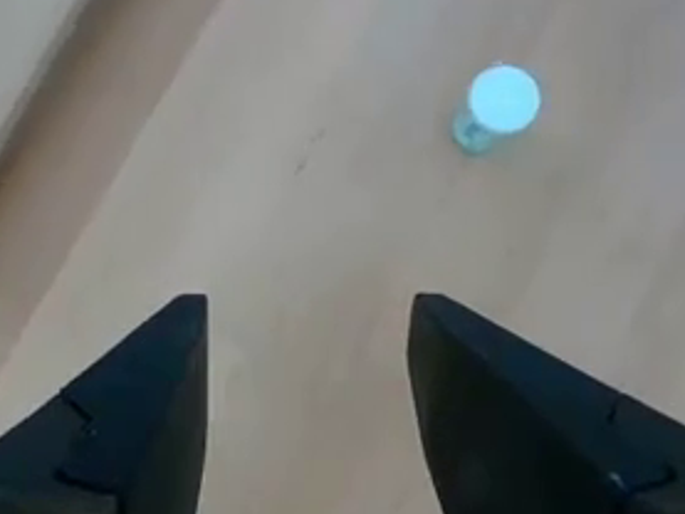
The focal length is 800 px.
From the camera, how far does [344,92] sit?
14.88 inches

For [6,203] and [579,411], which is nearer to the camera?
[579,411]

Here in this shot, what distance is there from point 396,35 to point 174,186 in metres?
0.128

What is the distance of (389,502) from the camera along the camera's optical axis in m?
0.369

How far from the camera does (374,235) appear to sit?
37.5 centimetres

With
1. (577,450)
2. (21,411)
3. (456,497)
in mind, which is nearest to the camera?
(577,450)

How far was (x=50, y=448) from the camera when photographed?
0.064m

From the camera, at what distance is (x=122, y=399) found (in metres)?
0.073

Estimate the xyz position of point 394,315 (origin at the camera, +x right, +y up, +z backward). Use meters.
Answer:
(0.022, -0.026, -0.374)

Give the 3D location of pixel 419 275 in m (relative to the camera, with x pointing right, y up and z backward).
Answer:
(0.033, -0.008, -0.375)

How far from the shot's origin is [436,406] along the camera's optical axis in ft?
0.313

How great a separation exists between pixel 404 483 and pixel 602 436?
311 millimetres

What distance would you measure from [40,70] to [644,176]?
0.901ft

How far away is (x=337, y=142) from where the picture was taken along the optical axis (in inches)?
14.83

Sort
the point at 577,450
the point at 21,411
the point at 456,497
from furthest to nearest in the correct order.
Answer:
the point at 21,411
the point at 456,497
the point at 577,450

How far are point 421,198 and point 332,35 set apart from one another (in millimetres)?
88

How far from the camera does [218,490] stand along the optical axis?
366 mm

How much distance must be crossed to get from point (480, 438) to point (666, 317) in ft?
1.057

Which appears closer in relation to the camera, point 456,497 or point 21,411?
point 456,497

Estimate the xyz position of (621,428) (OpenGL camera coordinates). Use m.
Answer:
(0.023, -0.014, -0.073)

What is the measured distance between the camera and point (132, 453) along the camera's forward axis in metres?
0.064

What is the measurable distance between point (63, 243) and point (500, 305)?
20.5 centimetres

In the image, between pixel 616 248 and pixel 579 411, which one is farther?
pixel 616 248
